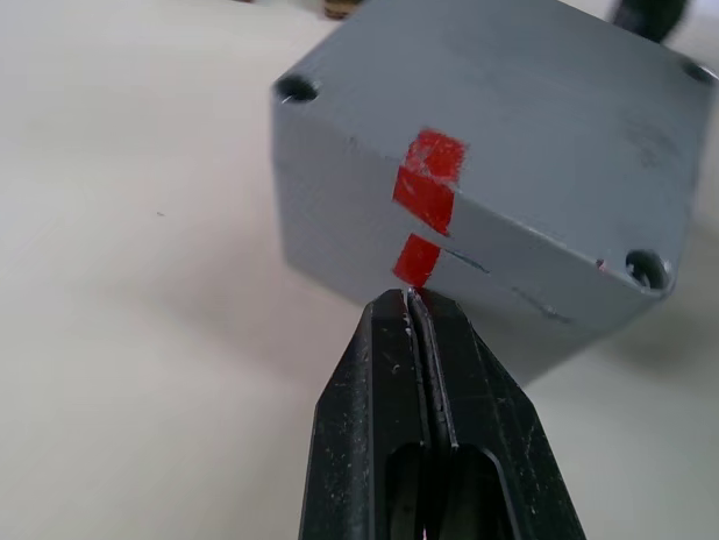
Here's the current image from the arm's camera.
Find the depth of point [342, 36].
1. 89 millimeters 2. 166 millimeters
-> 1
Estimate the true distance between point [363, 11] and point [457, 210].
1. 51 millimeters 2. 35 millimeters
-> 1
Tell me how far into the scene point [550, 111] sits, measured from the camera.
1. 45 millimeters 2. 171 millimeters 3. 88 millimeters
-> 3
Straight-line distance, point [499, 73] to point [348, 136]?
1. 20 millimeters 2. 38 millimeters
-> 2
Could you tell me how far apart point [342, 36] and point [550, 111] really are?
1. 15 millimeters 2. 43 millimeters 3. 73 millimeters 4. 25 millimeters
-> 2
